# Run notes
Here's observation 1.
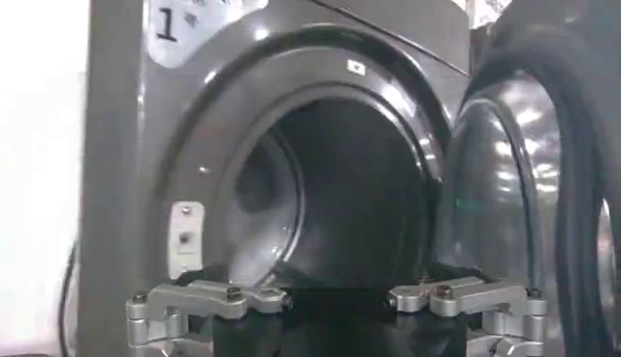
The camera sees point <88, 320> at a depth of 30.2 centimeters.
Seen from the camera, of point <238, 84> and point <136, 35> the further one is point <238, 84>.
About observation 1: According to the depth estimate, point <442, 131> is 58.8 centimeters from the camera.
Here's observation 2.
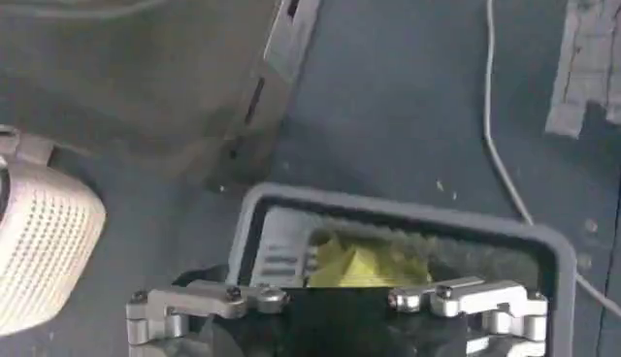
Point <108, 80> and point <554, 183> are 50.3 centimeters apart.
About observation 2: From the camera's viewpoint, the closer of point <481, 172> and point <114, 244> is point <481, 172>.
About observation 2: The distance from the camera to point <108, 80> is 31.5 centimeters.
